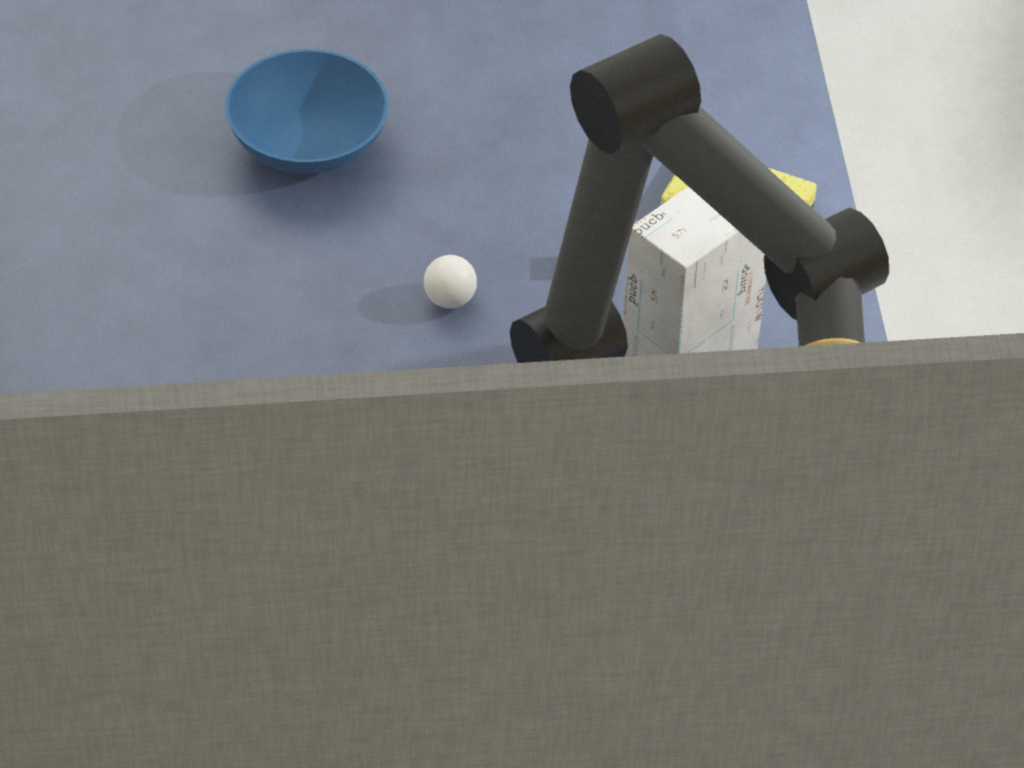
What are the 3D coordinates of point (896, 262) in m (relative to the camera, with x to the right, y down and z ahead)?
(0.412, -0.130, 3.702)

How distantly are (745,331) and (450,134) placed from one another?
34.8 centimetres

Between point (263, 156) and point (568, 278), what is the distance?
43.3cm

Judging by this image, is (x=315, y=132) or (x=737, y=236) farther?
(x=315, y=132)

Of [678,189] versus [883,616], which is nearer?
[883,616]

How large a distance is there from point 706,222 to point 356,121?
412 millimetres

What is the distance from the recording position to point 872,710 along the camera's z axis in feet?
7.685

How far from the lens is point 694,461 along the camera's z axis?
6.975ft

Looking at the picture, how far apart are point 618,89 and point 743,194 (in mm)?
133

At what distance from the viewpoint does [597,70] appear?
2.320 metres

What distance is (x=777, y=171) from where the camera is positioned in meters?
2.872

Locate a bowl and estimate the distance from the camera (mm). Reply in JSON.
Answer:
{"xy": [306, 110], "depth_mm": 2935}

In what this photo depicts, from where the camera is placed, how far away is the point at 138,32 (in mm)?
3001

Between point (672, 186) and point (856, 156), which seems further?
point (856, 156)

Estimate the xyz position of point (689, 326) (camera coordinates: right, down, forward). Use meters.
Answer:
(0.137, -0.044, 2.660)

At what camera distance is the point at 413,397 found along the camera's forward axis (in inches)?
80.89

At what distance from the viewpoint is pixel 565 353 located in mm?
2571

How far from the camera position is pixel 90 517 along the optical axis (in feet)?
6.910

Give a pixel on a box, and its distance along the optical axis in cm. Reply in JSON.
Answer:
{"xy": [691, 282], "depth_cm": 262.0}
